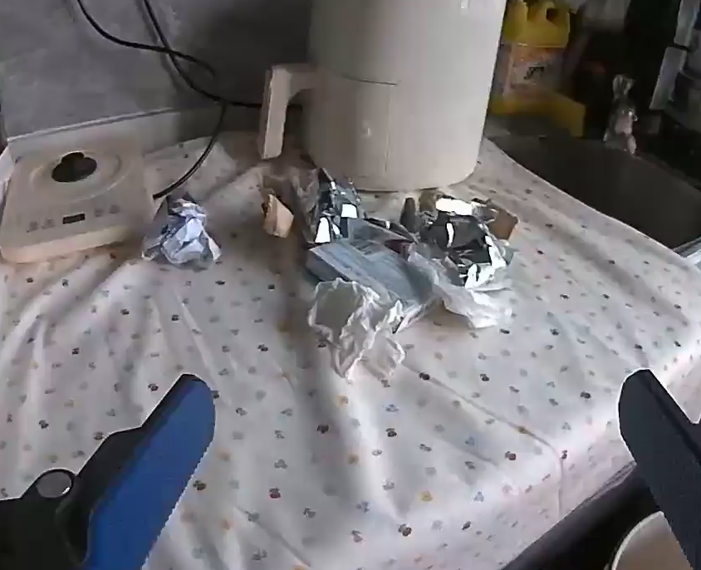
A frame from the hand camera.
Distance from camera to the point at (x=18, y=456): does it exceed 20 centimetres? Write 1 for yes and 0 for no.
1
Tell me how far into the scene the point at (x=22, y=7) sits, measured from the camera. Roughly is fine.
Approximately 45 centimetres
how far between the point at (x=22, y=7) and the point at (x=26, y=464)
Roughly is fine.
Approximately 50 centimetres
